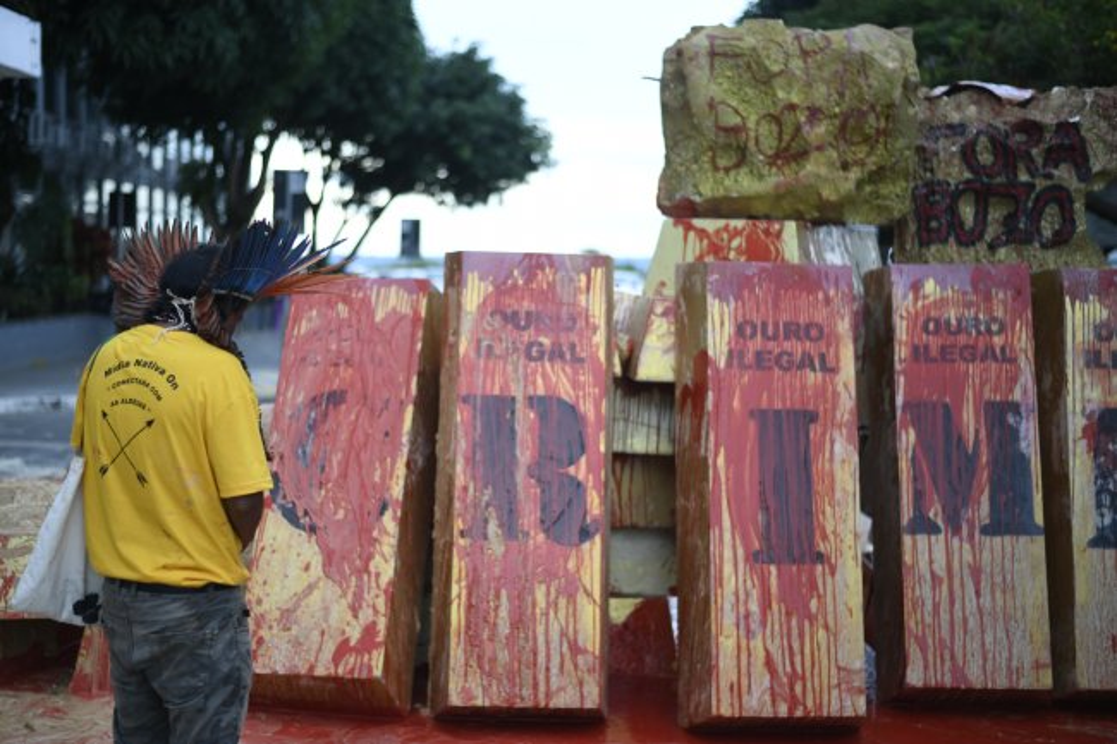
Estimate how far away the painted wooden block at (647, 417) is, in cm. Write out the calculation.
Edges: (643, 383), (643, 455)
Real span ≈ 26.1 cm
Span in the image = 455 - 383 = 72 px
Focal length ≈ 1430 px
Depth = focal length · real span / span in the image = 1430 · 26.1 / 72 = 518.4 cm
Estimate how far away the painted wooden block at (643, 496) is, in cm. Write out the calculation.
Edges: (643, 455), (643, 528)
Real span ≈ 26.8 cm
Span in the image = 528 - 455 = 73 px
Depth = focal length · real span / span in the image = 1430 · 26.8 / 73 = 525.0 cm
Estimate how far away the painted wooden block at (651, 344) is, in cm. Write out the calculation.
Edges: (657, 296), (650, 383)
Real span ≈ 31.3 cm
Span in the image = √((657 - 650)² + (383 - 296)²) = 87 px
Depth = focal length · real span / span in the image = 1430 · 31.3 / 87 = 514.5 cm
